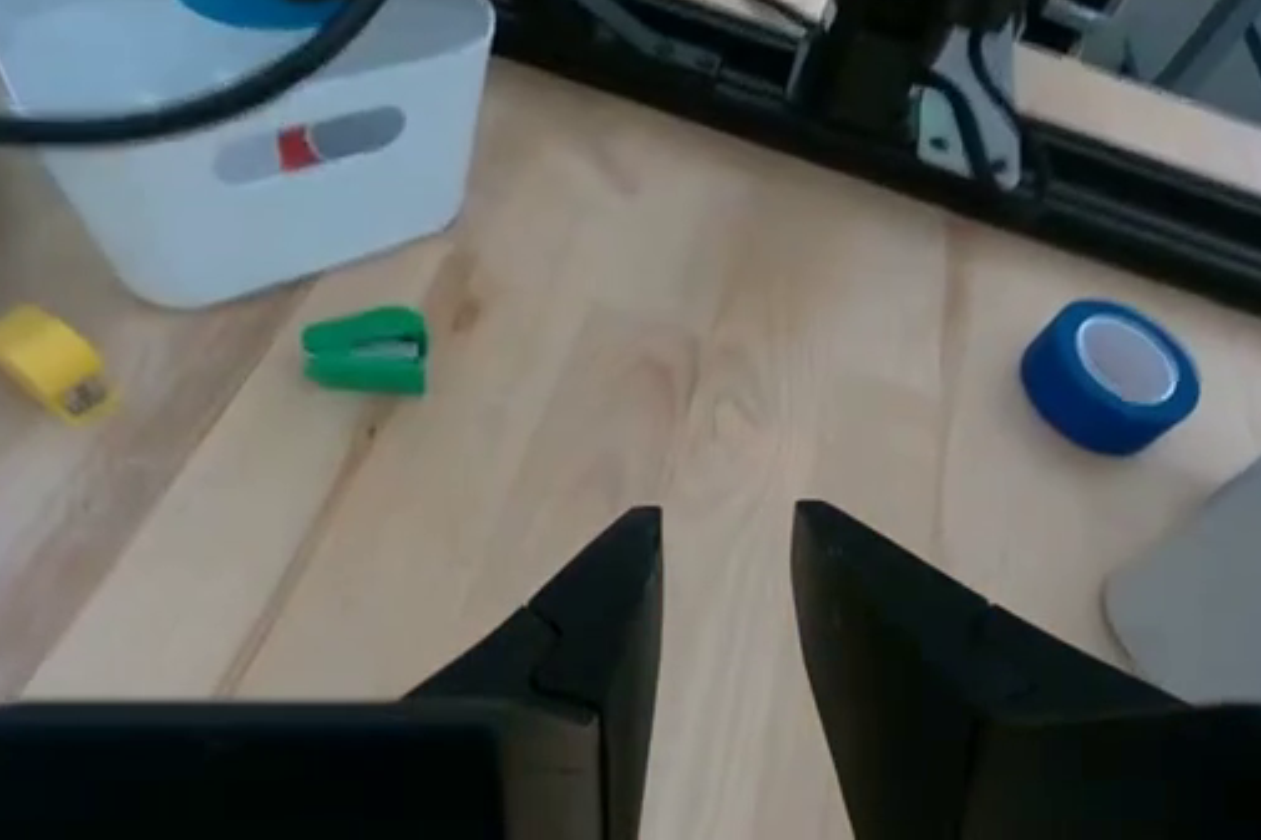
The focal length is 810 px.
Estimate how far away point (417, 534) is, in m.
0.24
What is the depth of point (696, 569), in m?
0.25
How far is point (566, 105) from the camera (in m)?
0.37
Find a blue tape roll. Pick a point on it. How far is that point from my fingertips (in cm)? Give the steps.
Where the fingertips would meet: pixel (725, 532), depth: about 10.9 cm
Blue tape roll: pixel (1110, 382), depth: about 30.3 cm
Ahead = object depth - fingertip depth = 30.3 - 10.9 = 19.4 cm
Right of the fingertips: about 16.5 cm
Down from the fingertips: about -2.4 cm
Distance = sqrt(ahead^2 + right^2 + down^2) = sqrt(19.4^2 + 16.5^2 + (-2.4)^2) = 25.6 cm
